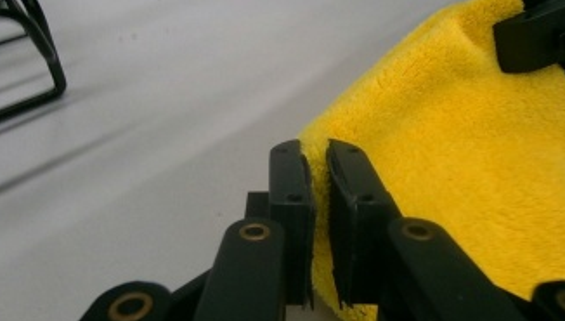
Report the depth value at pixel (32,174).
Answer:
0.128 m
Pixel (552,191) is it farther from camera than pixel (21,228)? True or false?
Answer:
true
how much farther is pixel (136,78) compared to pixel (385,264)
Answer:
0.086 m
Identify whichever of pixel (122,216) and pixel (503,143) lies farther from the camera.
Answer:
pixel (503,143)
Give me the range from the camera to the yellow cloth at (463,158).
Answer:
0.154 m
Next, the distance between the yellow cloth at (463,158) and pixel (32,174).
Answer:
0.163 m
